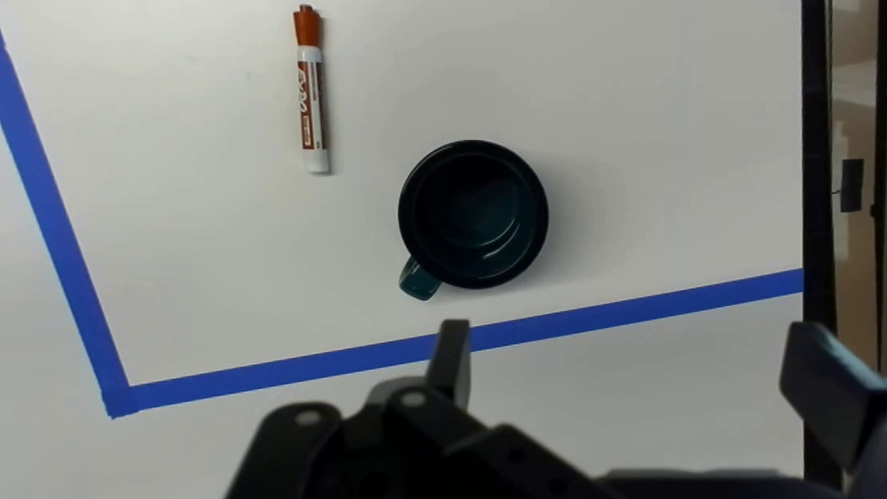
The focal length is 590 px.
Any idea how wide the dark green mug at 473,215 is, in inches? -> Best guess: 4.1 inches.
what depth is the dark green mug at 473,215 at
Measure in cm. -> 48.1 centimetres or so.
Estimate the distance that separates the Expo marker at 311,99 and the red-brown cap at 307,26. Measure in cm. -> Approximately 5.1 centimetres.
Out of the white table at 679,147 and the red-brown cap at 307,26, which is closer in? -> The red-brown cap is nearer the lens.
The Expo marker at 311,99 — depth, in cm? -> About 43.9 centimetres.
